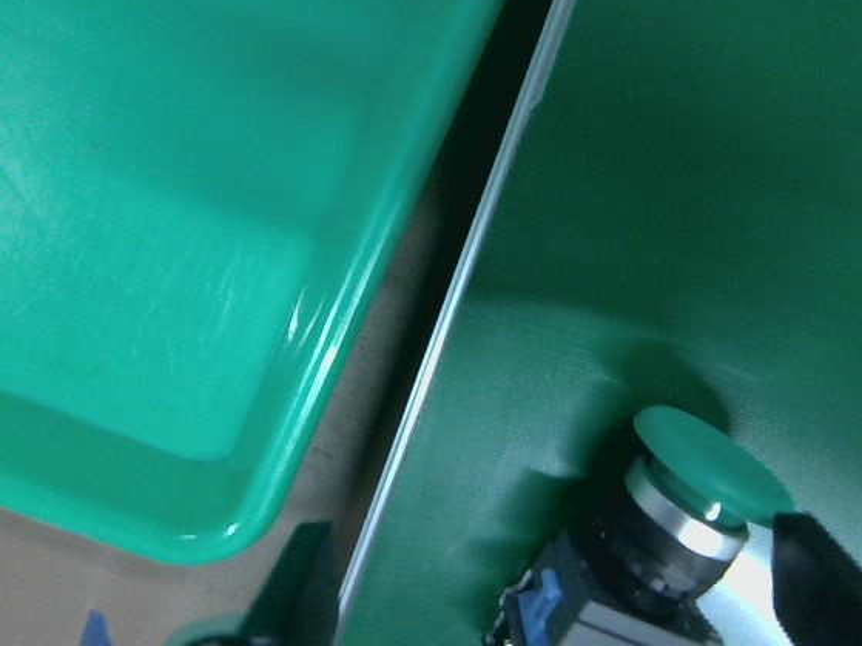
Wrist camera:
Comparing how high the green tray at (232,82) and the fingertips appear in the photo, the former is higher.
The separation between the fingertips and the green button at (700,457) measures 4 cm.
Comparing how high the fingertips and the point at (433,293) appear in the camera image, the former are lower.
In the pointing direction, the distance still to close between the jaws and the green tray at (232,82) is 6 cm.
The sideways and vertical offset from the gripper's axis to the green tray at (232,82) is 9 cm left and 11 cm up.
